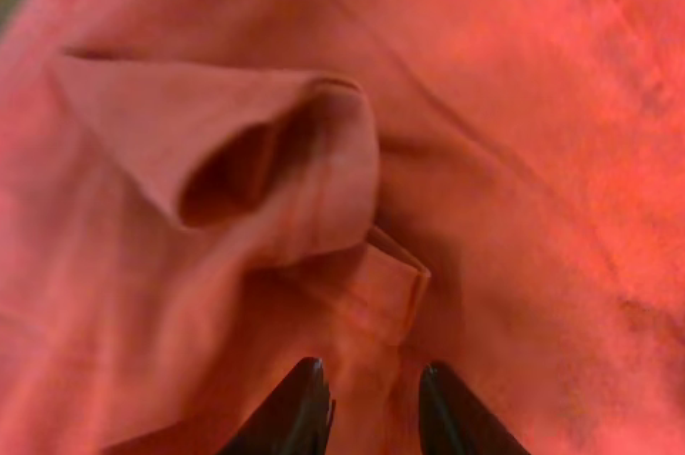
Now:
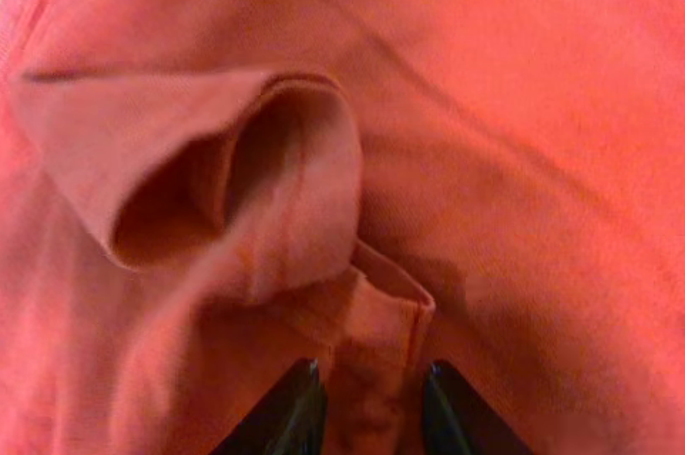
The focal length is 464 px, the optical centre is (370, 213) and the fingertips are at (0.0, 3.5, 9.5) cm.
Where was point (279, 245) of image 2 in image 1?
[311, 219]
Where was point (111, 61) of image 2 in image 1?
[147, 45]
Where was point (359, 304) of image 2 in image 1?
[366, 273]
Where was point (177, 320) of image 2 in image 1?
[218, 276]
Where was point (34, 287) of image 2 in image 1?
[75, 244]
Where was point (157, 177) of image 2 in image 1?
[209, 156]
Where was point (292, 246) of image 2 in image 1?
[322, 221]
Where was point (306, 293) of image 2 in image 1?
[322, 262]
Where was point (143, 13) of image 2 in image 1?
[179, 5]
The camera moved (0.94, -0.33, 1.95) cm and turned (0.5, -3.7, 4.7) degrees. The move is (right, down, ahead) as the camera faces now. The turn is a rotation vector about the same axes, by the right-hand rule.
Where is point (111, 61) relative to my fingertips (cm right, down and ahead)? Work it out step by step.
In image 1: (147, 45)
Lens distortion: small
Corrected for the turn = (147, 45) rotated by (-0.5, 3.7, -4.7) degrees = (171, 71)
Parallax in x = 171 − 111 = 60 px
Pixels from centre = 171 − 370 = -199 px
Depth = (focal length × move right − pixels from centre × move ahead) ÷ parallax = (464 × 0.94 − (-199) × 1.95) ÷ 60 = (436.16 − (-388.05)) ÷ 60 = 824.21 ÷ 60 = 13.7 cm
Right of the camera = (x − centre x) × depth ÷ focal length = (111 − 370) × 13.7 ÷ 464 = -7.6 cm
Down from the camera = (y − centre y) × depth ÷ focal length = (61 − 213) × 13.7 ÷ 464 = -4.5 cm
From the fingertips = (right, down, depth) − fingertips = (-7.6, -4.5, 13.7) − (0.0, 3.5, 9.5) = (-7.6, -8.0, 4.2) cm
If I closed now, would that point be between the fingertips? no
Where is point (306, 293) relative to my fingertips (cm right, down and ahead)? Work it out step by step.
In image 1: (322, 262)
Lens distortion: small
Corrected for the turn = (322, 262) rotated by (-0.5, 3.7, -4.7) degrees = (356, 268)
Parallax in x = 356 − 306 = 50 px
Pixels from centre = 356 − 370 = -14 px
Depth = (focal length × move right − pixels from centre × move ahead) ÷ parallax = (464 × 0.94 − (-14) × 1.95) ÷ 50 = (436.16 − (-27.3)) ÷ 50 = 463.46 ÷ 50 = 9.3 cm
Right of the camera = (x − centre x) × depth ÷ focal length = (306 − 370) × 9.3 ÷ 464 = -1.3 cm
Down from the camera = (y − centre y) × depth ÷ focal length = (293 − 213) × 9.3 ÷ 464 = 1.6 cm
From the fingertips = (right, down, depth) − fingertips = (-1.3, 1.6, 9.3) − (0.0, 3.5, 9.5) = (-1.3, -1.9, -0.2) cm
If I closed now, would that point be between the fingertips? maybe
